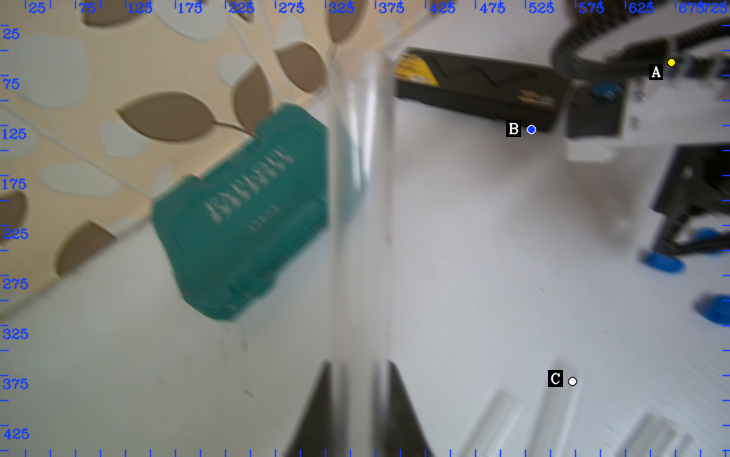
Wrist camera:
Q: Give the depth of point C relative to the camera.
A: 21.7 centimetres
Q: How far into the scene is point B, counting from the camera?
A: 34.5 centimetres
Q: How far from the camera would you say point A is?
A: 16.3 centimetres
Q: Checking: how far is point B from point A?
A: 18.6 centimetres
